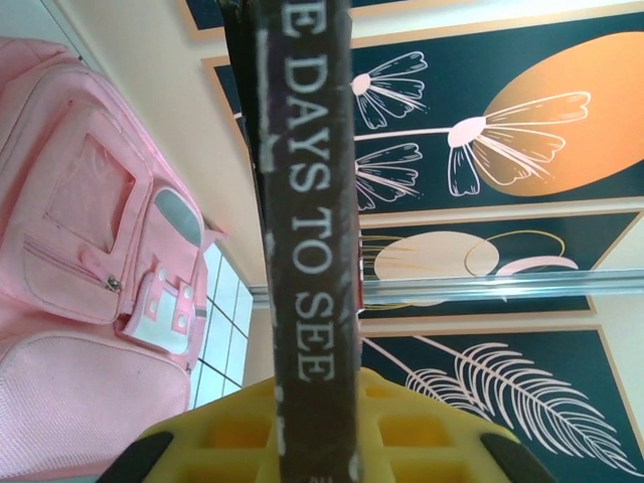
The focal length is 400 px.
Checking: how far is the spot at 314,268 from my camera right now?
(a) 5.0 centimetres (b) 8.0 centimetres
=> (a) 5.0 centimetres
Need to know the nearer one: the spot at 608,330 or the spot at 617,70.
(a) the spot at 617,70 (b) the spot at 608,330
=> (a) the spot at 617,70
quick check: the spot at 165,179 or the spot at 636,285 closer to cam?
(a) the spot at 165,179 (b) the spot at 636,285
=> (a) the spot at 165,179
